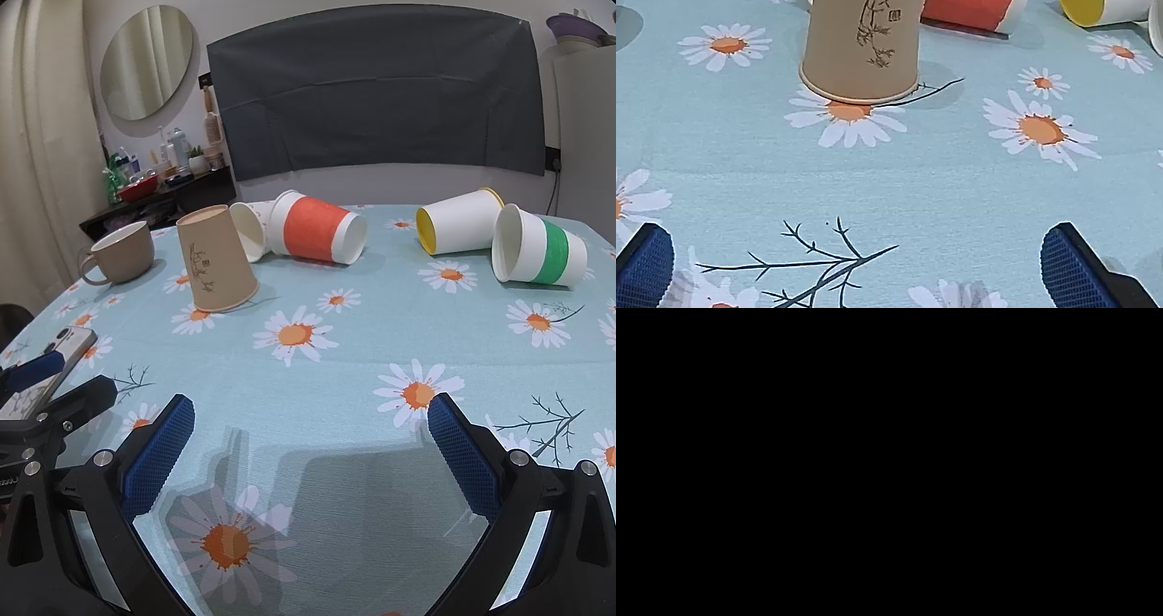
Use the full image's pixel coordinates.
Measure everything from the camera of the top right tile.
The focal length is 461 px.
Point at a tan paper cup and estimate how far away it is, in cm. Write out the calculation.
Pixel: (864, 11)
Opposite edges: (808, 12), (923, 8)
Size in pixels = √((923 − 808)² + (12 − 8)²) = 115 px
True size ≈ 5.9 cm
Depth = focal length × true size ÷ size in pixels = 461 × 5.9 ÷ 115 = 23.7 cm
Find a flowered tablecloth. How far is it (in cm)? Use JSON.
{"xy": [1005, 210], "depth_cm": 18.4}
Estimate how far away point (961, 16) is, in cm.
31.4
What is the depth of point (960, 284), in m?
0.153
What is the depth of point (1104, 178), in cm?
20.4
